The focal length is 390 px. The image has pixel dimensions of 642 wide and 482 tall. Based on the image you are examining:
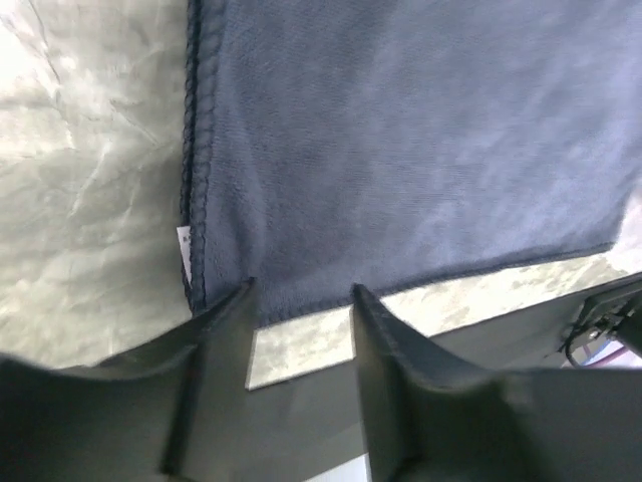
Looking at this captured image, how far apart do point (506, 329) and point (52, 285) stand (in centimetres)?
30.7

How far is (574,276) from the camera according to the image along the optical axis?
0.321 metres

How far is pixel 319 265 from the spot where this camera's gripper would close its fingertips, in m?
0.022

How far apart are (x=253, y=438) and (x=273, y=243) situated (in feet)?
0.227

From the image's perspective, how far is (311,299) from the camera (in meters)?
0.178

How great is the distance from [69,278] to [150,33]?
79mm

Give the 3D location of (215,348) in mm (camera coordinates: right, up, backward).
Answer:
(-22, -22, -84)

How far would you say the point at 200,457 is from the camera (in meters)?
0.068

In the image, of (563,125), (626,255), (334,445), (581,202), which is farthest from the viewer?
(626,255)

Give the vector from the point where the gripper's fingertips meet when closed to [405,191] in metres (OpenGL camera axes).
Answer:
(0.043, 0.040, -0.019)

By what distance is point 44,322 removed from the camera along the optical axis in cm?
12.8

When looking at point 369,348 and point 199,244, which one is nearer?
point 369,348

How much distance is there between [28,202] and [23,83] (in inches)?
1.25

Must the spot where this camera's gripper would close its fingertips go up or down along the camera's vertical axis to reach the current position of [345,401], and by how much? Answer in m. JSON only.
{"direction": "down", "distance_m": 0.018}

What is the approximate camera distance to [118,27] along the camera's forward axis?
0.310ft

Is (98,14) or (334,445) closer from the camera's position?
(98,14)

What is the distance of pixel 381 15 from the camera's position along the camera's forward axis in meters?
0.119

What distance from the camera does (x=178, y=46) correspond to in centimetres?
10.3

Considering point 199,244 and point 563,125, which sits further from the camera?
point 563,125

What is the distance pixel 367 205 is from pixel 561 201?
14.3 cm

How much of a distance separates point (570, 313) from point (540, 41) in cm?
29.3

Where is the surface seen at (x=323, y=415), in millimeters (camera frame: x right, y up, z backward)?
(2, -109, -248)

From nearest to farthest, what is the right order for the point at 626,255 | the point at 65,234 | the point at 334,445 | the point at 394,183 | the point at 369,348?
the point at 369,348, the point at 65,234, the point at 394,183, the point at 334,445, the point at 626,255

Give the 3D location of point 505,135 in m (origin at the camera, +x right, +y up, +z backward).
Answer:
(0.085, 0.049, -0.178)

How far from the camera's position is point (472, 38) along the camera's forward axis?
139mm

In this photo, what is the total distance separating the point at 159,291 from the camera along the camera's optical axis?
0.143 metres

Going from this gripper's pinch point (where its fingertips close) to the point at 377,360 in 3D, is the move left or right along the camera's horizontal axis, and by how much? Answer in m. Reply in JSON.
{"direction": "right", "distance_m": 0.017}
